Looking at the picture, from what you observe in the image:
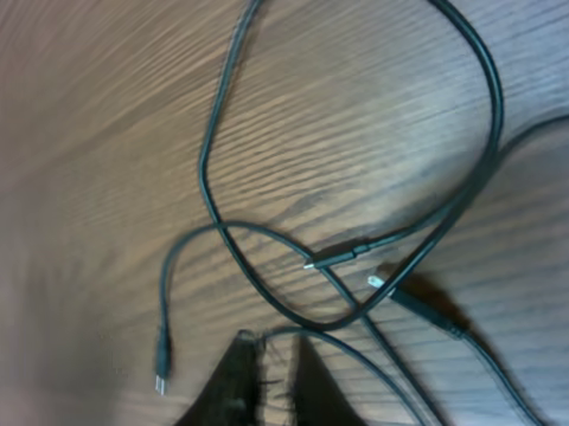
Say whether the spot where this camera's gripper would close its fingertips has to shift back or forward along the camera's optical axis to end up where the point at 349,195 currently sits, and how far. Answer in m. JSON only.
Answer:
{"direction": "forward", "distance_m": 0.102}

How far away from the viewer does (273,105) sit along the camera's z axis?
0.693 feet

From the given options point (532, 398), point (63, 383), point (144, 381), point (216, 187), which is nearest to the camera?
point (532, 398)

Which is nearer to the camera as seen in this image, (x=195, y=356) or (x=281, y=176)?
(x=281, y=176)

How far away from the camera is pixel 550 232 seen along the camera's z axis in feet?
0.513

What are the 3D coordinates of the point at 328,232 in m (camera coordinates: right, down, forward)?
(0.024, 0.010, 0.206)

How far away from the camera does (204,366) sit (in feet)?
0.883

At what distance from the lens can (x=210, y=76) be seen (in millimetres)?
229

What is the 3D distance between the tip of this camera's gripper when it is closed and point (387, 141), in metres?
0.123

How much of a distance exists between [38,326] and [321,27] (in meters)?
0.386

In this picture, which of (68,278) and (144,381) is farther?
(68,278)

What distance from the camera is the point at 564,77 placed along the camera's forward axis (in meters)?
0.147

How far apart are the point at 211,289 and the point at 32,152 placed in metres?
0.224

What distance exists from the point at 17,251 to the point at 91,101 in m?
0.197

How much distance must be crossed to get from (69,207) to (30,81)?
0.115 m

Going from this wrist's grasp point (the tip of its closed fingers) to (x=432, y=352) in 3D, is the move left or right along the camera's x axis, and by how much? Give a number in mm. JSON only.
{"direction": "right", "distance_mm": 73}

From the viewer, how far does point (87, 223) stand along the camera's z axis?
0.313 meters

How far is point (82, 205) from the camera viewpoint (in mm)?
313

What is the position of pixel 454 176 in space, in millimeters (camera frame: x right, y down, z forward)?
(76, -16, 171)

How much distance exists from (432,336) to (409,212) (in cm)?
6.2

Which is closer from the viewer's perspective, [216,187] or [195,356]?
[216,187]

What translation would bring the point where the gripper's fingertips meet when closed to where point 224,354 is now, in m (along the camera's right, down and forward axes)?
(-0.039, 0.061, 0.162)

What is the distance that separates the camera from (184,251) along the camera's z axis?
0.859ft

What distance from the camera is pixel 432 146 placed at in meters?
0.174

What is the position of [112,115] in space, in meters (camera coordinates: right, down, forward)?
(-0.126, -0.071, 0.278)

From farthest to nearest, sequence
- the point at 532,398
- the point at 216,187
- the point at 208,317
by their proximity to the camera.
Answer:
the point at 208,317
the point at 216,187
the point at 532,398

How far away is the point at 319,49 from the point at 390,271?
0.386ft
